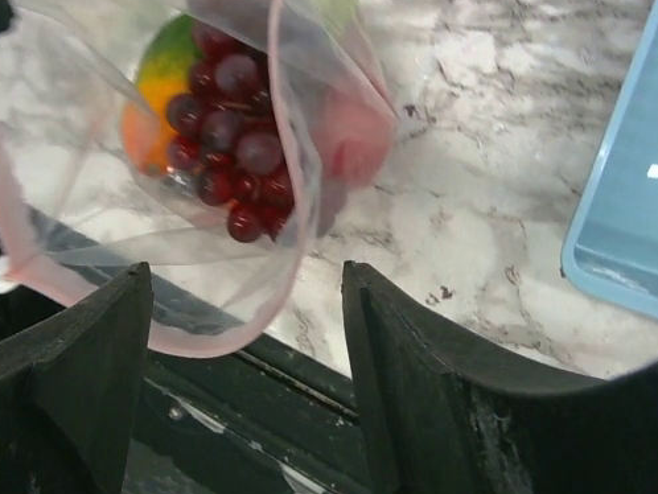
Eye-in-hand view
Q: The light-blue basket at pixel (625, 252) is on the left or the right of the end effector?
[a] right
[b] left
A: a
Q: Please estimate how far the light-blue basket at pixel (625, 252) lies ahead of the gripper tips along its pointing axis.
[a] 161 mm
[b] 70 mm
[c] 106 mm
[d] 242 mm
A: c
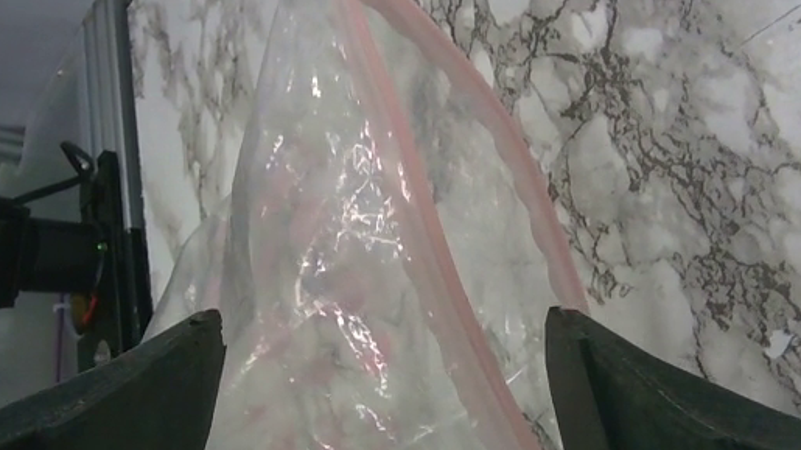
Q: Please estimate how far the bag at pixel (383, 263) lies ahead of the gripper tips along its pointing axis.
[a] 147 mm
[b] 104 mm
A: b
